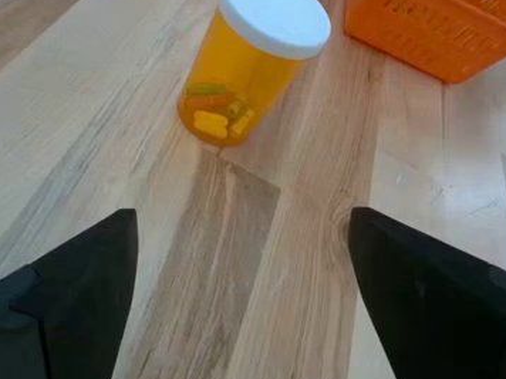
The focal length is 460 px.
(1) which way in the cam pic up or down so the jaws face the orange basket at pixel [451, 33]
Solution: Up
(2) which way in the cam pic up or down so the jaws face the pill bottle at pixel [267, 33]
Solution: Up
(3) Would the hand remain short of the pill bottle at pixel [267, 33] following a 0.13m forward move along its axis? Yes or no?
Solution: No
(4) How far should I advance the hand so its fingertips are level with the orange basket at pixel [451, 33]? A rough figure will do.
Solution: 0.19m
